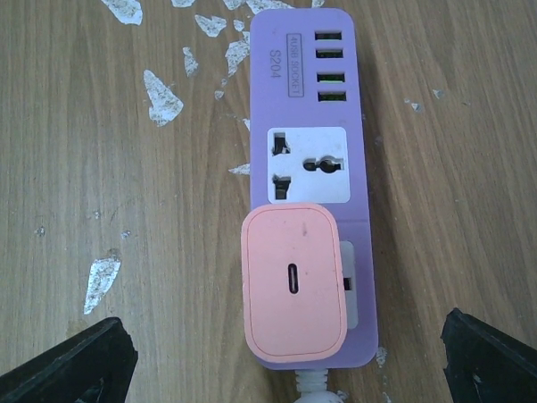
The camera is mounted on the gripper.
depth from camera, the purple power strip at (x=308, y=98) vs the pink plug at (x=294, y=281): farther
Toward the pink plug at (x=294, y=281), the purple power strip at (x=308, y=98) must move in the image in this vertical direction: down.
